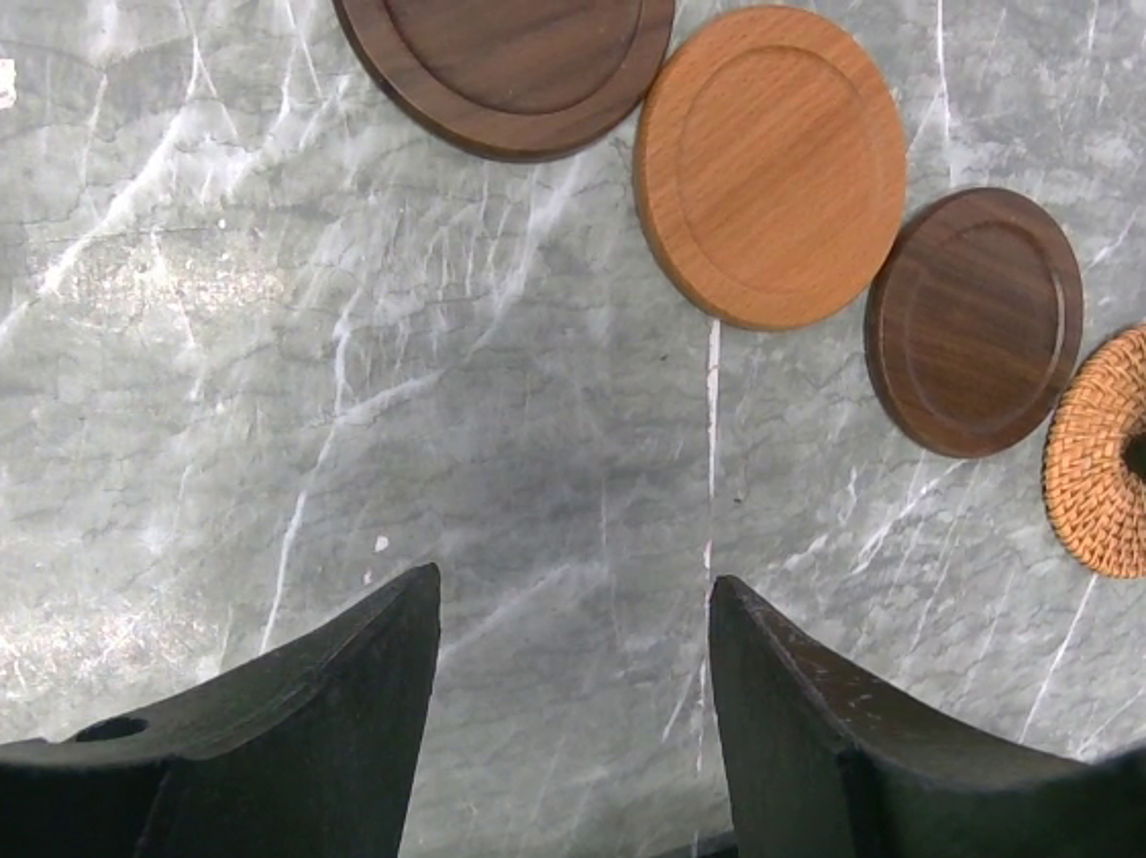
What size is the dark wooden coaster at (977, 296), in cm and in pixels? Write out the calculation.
Real span: about 8.9 cm
Edge pixels: (916, 442), (1035, 205)
Span in the image = sqrt((1035 - 916)^2 + (442 - 205)^2) = 265 px
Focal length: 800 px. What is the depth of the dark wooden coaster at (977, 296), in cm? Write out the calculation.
Depth = focal length * real span / span in the image = 800 * 8.9 / 265 = 26.9 cm
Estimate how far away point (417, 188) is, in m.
0.207
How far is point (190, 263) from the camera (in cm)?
19.3
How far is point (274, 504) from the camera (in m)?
0.209
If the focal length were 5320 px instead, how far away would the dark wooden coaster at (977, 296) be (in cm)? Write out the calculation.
Depth = focal length * real span / span in the image = 5320 * 8.9 / 265 = 178.7 cm
